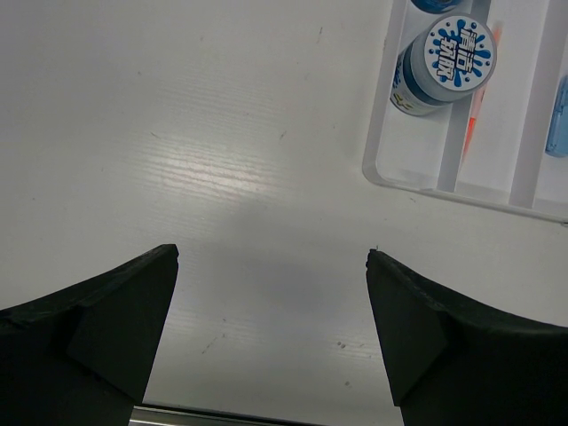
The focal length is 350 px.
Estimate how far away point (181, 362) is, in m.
0.33
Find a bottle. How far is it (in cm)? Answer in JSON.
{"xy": [450, 59], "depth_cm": 26.9}
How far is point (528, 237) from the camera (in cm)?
36.1
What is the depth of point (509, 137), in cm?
35.0
